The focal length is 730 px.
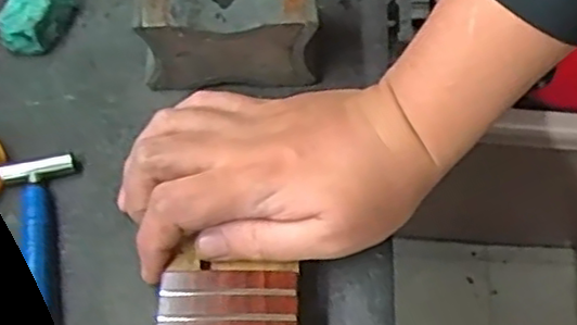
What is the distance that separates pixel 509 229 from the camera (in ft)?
3.994

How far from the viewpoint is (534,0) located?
33.0 centimetres

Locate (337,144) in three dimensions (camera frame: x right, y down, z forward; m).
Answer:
(0.025, -0.009, 0.369)

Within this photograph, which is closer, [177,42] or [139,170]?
[139,170]

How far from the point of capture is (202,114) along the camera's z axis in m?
0.394

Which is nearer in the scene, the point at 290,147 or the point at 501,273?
the point at 290,147

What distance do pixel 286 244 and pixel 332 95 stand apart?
0.095 meters

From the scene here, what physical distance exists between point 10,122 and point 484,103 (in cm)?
27.8

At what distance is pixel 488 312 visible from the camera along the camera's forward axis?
3.903ft

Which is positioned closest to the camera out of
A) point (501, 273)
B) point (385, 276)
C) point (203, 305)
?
point (203, 305)

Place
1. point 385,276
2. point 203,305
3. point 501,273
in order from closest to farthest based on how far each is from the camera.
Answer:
point 203,305
point 385,276
point 501,273

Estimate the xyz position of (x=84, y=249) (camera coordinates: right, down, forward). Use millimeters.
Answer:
(-111, 47, 399)

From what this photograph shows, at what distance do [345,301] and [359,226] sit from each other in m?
0.045

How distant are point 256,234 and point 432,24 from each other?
0.136 metres

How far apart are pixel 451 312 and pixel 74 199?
0.888 metres

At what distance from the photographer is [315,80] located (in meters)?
0.450

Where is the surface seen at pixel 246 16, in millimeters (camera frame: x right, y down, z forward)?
(-24, -83, 417)

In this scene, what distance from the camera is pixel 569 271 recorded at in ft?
3.973

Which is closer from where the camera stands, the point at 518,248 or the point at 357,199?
the point at 357,199

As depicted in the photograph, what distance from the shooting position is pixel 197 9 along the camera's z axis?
42.0cm

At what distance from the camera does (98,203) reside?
1.370 feet

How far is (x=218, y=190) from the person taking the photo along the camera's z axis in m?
0.356

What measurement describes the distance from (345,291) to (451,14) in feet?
0.492
